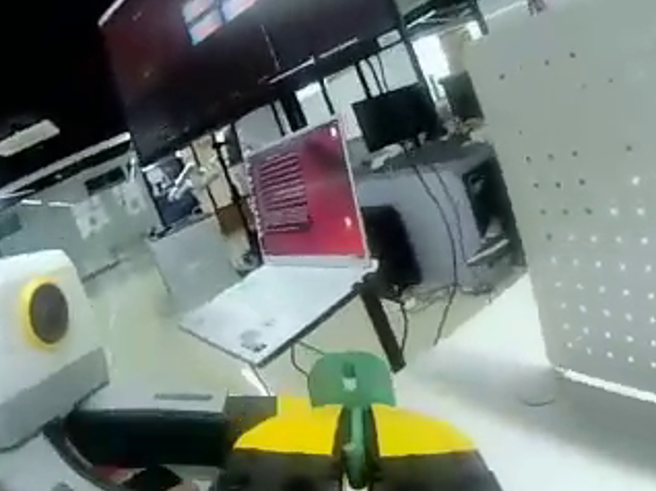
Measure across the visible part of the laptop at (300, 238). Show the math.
Physical size ≈ 37.1 cm
Endpoints: (249, 361), (344, 133)
Size in the image = √((344 - 249)² + (361 - 133)²) = 247 px
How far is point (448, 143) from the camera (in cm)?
284.7
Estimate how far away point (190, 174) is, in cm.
461.3
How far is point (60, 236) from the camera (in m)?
4.738
